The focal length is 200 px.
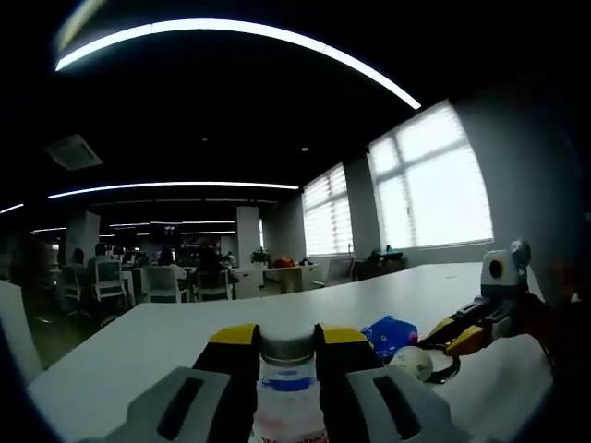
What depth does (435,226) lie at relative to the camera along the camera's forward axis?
2006 millimetres

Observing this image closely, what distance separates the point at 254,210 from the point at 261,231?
600 mm

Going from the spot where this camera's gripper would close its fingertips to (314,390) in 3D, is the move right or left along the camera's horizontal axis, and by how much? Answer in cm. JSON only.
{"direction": "right", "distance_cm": 3.4}

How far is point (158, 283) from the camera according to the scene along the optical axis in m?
2.318

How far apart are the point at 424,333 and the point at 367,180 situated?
307.0 cm

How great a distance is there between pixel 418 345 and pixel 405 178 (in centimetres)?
271.3

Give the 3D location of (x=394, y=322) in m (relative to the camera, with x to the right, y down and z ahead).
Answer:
(0.215, 0.189, 0.342)

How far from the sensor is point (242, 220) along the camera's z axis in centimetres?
515.8

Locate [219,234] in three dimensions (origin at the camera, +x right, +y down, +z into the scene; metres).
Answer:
(-1.954, 0.056, 4.966)

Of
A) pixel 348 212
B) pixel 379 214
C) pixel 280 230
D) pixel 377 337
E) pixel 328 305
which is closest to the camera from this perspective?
pixel 377 337

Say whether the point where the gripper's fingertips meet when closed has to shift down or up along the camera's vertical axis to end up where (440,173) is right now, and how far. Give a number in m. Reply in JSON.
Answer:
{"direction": "up", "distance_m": 0.806}

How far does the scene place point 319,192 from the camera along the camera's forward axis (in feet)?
14.610

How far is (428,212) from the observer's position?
6.905 ft

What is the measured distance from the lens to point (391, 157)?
2626 mm

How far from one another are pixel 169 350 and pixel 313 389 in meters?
0.353

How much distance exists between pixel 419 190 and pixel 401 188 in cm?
33.0

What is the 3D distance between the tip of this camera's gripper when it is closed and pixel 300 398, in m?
0.199

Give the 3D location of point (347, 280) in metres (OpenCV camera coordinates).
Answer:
(0.783, 0.675, 2.667)

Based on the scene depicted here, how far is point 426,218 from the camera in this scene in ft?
7.021

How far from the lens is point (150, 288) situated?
2379 mm

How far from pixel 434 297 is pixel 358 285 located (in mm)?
575

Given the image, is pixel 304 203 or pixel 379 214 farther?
pixel 304 203

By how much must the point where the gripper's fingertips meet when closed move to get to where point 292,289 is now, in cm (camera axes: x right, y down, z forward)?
(-0.7, 94.2, 322.2)

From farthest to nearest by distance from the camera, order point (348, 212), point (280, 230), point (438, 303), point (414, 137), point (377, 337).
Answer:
1. point (280, 230)
2. point (348, 212)
3. point (414, 137)
4. point (438, 303)
5. point (377, 337)

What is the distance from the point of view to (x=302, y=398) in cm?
20.2

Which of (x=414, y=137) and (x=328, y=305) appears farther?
(x=414, y=137)

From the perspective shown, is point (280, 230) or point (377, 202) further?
point (280, 230)
